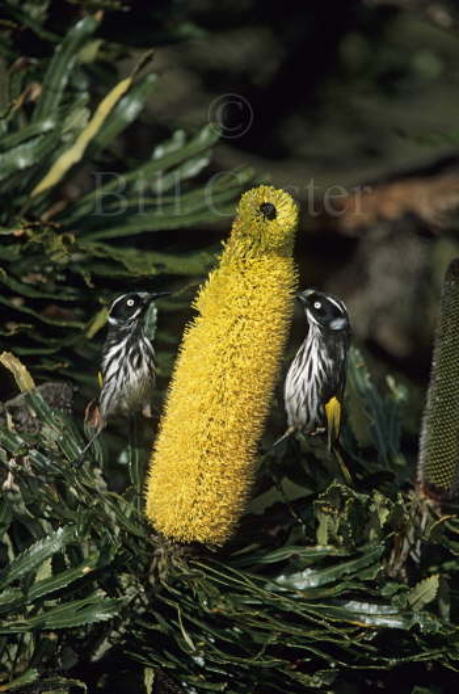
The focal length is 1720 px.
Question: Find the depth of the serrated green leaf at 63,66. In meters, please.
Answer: 1.87 m.

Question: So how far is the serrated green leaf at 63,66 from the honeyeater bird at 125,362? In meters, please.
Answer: 0.47 m.

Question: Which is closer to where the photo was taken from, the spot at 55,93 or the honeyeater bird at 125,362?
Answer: The honeyeater bird at 125,362.

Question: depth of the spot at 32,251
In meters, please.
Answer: 1.78 m.

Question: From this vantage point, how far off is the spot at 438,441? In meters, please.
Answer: 1.61 m.

